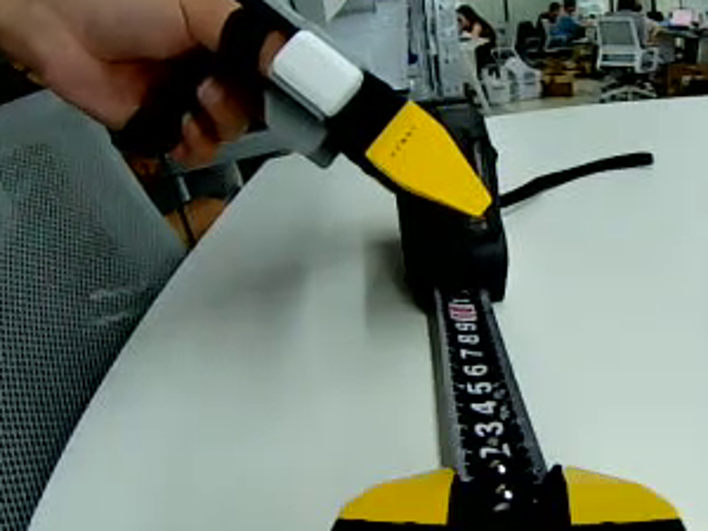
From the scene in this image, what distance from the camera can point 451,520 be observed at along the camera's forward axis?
0.281 ft

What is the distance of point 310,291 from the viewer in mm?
265

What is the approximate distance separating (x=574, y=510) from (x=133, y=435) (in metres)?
0.17

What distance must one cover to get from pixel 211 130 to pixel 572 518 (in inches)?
8.75

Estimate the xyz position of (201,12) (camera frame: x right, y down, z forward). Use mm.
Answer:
(-73, -103, 189)

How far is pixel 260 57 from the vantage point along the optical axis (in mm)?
189

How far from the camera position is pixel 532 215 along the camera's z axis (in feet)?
0.95

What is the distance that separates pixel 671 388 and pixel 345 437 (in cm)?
11.0

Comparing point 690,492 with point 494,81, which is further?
point 494,81

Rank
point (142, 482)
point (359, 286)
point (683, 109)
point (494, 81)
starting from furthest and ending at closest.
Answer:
1. point (494, 81)
2. point (683, 109)
3. point (359, 286)
4. point (142, 482)

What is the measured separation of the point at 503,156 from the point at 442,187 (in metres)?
0.25

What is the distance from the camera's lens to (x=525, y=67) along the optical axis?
449.0 centimetres

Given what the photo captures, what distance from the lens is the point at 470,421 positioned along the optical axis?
133 millimetres

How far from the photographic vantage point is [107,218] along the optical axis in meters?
0.32

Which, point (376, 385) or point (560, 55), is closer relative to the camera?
point (376, 385)

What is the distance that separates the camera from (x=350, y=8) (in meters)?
1.11

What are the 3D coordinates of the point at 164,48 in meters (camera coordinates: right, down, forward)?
(-0.091, -0.091, 0.197)

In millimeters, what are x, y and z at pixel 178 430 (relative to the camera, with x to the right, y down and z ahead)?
(-73, 64, 183)

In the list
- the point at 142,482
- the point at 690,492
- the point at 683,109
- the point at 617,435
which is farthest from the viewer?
the point at 683,109

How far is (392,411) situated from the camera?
0.550 ft

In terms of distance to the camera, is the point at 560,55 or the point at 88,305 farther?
the point at 560,55

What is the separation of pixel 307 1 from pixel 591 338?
20.2 cm

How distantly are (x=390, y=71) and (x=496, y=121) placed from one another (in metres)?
0.72
